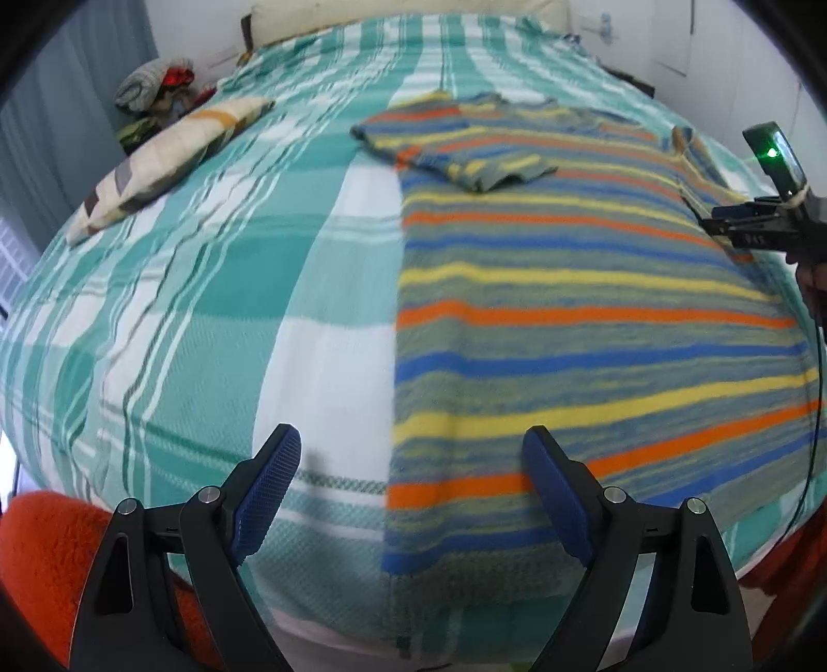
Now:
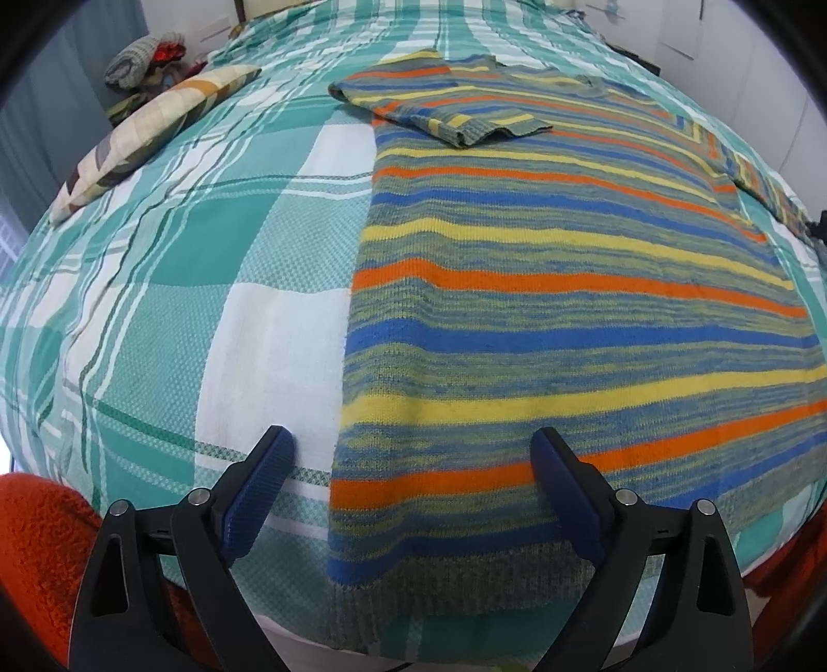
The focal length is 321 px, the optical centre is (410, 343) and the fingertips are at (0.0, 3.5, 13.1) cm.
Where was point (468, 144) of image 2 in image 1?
[484, 189]
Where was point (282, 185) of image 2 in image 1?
[317, 227]
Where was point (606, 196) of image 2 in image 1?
[606, 233]
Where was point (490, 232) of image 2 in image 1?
[509, 273]
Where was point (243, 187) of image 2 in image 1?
[279, 226]
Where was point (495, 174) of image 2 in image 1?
[509, 219]
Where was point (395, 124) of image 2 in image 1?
[416, 168]
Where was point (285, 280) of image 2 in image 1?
[332, 316]
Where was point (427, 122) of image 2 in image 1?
[447, 168]
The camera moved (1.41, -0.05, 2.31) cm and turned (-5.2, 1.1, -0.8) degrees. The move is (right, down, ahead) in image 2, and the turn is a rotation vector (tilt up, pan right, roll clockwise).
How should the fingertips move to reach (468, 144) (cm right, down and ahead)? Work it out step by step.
In image 1: (484, 189)
Lens distortion: significant, but it mostly cancels in the depth
Without the rotation = (484, 189) rotated by (5.2, -1.1, 0.8) degrees = (483, 153)
Parallax in x = 483 - 468 = 15 px
Pixels from centre = 483 - 410 = 73 px
Depth = (focal length * move right - pixels from centre * move ahead) / parallax = (321 * 1.41 - 73 * 2.31) / 15 = (452.61 - 168.63) / 15 = 283.98 / 15 = 18.9 cm
Right of the camera ~ 4.0 cm
Down from the camera ~ -13.8 cm
From the fingertips = (right, down, depth) - fingertips = (4.0, -13.8, 18.9) - (0.0, 3.5, 13.1) = (4.0, -17.3, 5.8) cm
Is that point where the fingertips would close? no
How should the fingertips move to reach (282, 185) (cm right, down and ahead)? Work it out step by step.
In image 1: (317, 227)
Lens distortion: too large to triangulate
Estimated depth ~ 17.6 cm
Right of the camera ~ -8.3 cm
Down from the camera ~ -10.2 cm
From the fingertips = (right, down, depth) - fingertips = (-8.3, -10.2, 17.6) - (0.0, 3.5, 13.1) = (-8.3, -13.7, 4.5) cm
Is that point where the fingertips would close? no
